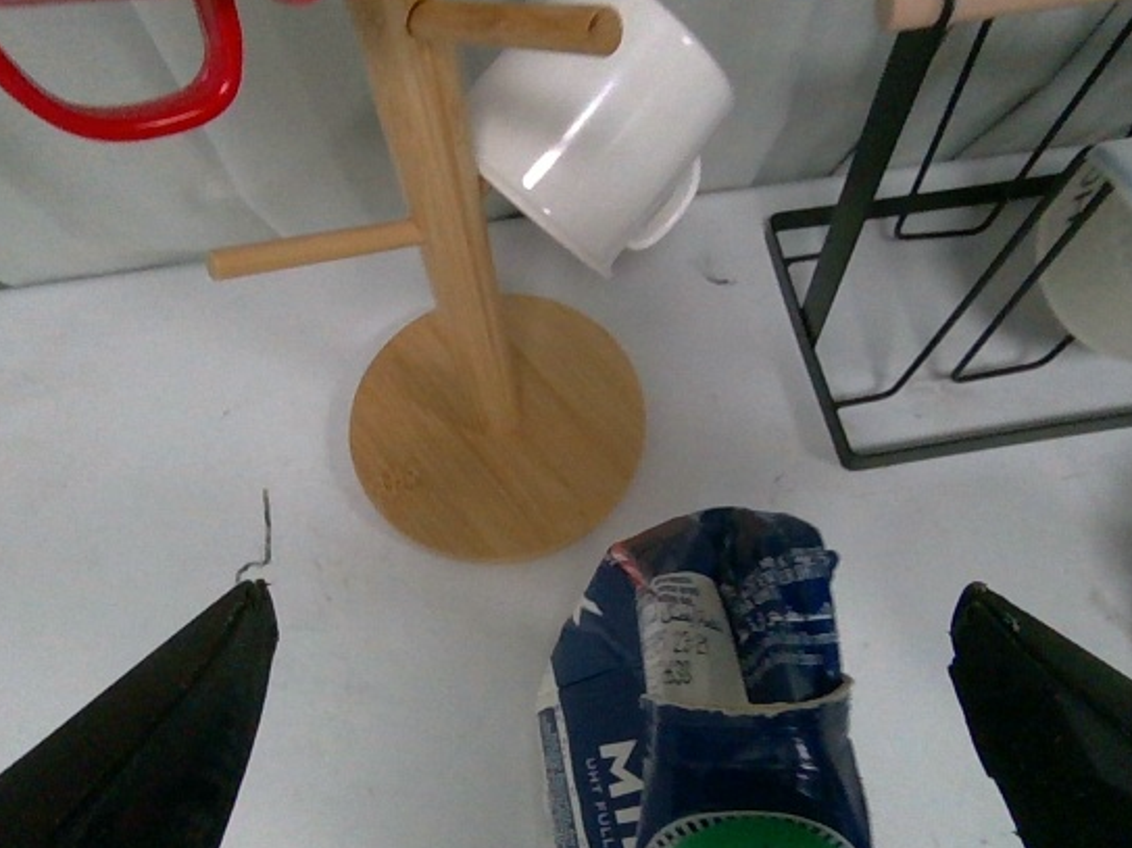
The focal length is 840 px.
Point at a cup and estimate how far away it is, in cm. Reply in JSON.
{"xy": [588, 140], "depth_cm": 23.1}
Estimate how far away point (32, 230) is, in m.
0.36
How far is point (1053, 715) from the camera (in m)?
0.08
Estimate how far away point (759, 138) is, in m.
0.37
